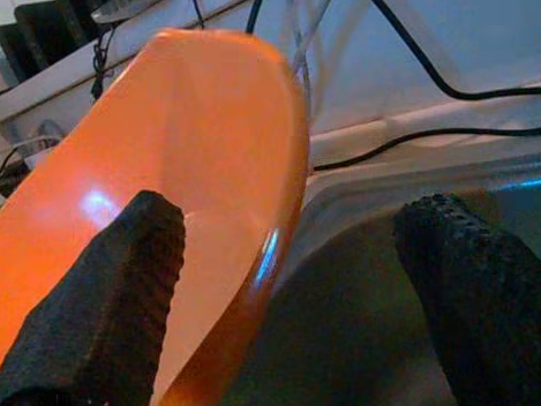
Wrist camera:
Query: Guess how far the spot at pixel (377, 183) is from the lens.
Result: around 41.3 cm
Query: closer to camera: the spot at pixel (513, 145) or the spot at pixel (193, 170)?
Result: the spot at pixel (193, 170)
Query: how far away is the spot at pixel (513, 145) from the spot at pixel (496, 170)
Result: around 4.2 cm
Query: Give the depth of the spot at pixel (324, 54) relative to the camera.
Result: around 45.1 cm
